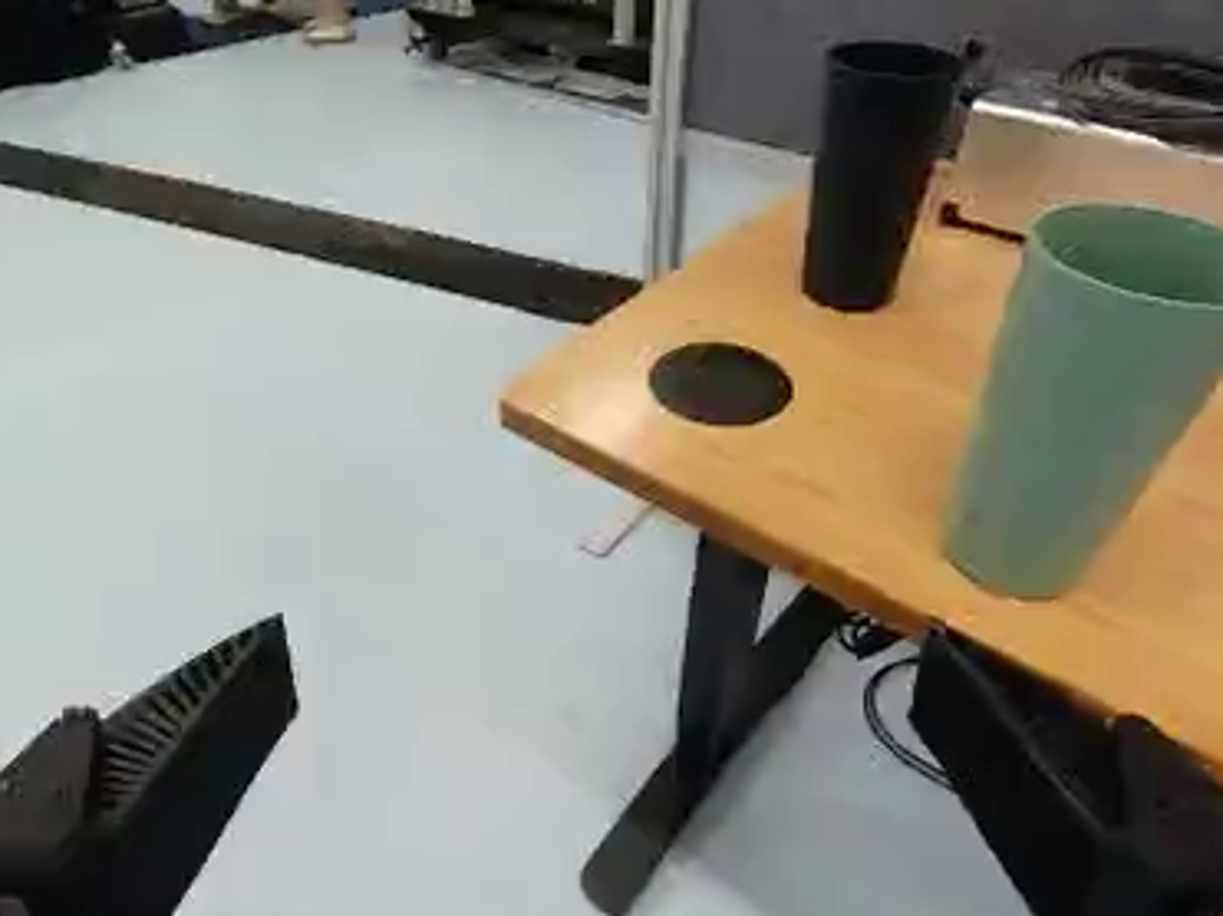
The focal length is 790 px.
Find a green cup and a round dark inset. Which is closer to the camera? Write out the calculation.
Green cup: pixel (1138, 304), depth ≈ 27.0 cm
Round dark inset: pixel (713, 380), depth ≈ 51.6 cm
Comparison: 27.0 < 51.6
Closer: green cup
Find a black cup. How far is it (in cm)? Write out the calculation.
Pixel: (888, 90)
Opposite edges: (862, 309), (900, 44)
Size in pixels = √((900 - 862)² + (309 - 44)²) = 268 px
True size ≈ 17.6 cm
Distance = focal length · true size / size in pixels = 790 · 17.6 / 268 = 51.9 cm
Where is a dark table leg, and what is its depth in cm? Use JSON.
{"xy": [726, 716], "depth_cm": 98.7}
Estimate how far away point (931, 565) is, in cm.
39.6
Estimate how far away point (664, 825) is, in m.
0.962
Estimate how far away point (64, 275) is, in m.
2.073
